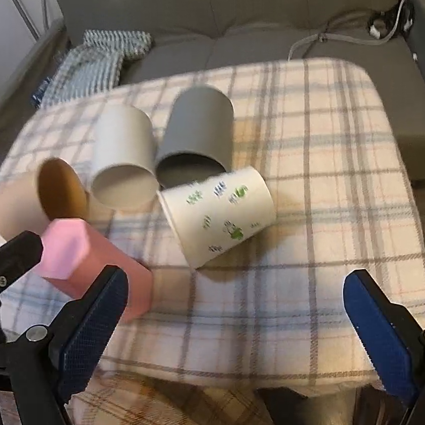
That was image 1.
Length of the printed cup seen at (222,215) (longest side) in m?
0.081 m
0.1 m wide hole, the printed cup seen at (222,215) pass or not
yes
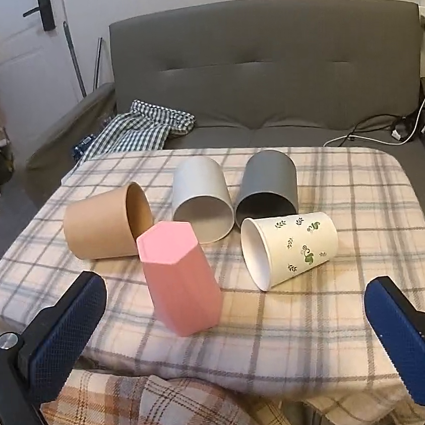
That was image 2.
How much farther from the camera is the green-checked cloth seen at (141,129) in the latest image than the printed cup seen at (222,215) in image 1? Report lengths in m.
0.836 m
